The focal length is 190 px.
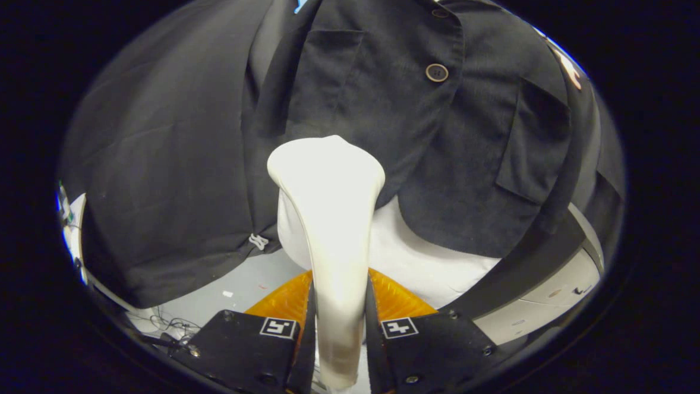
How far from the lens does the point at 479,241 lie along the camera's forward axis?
0.189 meters

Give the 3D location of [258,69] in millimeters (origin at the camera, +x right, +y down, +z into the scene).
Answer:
(-343, -555, 496)

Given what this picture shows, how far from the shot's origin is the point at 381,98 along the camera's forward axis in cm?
17.7

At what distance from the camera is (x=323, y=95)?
0.656ft

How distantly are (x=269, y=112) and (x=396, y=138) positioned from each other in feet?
0.611

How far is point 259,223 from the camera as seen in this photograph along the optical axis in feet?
3.720

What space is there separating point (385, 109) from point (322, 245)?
0.541ft

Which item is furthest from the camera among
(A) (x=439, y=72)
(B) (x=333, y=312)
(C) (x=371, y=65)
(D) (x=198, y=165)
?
(D) (x=198, y=165)

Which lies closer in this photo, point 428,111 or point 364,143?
point 428,111

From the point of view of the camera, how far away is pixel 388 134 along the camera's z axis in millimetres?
192

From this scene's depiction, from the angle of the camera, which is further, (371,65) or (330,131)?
(330,131)

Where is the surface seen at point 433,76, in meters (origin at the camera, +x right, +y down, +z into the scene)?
(0.088, -0.142, 0.145)

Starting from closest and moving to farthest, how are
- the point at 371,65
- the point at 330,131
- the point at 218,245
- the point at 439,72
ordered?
1. the point at 439,72
2. the point at 371,65
3. the point at 330,131
4. the point at 218,245

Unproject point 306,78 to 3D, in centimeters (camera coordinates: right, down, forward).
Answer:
(-5.4, -17.5, 19.6)

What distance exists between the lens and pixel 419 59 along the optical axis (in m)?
0.140

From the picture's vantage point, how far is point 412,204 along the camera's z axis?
0.722 feet

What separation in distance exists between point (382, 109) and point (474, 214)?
17.4 centimetres

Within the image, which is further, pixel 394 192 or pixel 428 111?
pixel 394 192

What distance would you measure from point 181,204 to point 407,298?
0.916 metres

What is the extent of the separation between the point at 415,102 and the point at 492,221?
0.604 ft

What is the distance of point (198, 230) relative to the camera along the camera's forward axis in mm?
742

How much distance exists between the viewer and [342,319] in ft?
0.295

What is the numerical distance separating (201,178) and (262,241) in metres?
0.765
